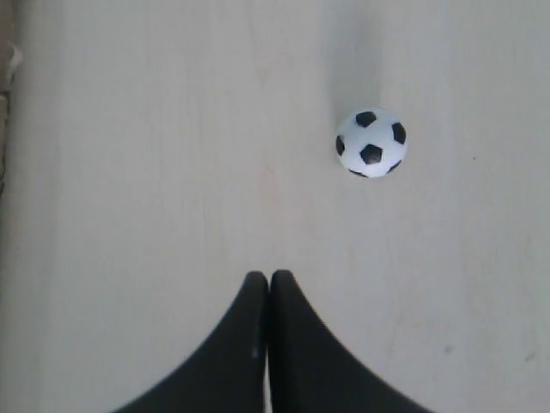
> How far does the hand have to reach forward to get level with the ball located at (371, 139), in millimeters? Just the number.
93
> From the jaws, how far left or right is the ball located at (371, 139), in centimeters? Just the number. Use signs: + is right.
4.8
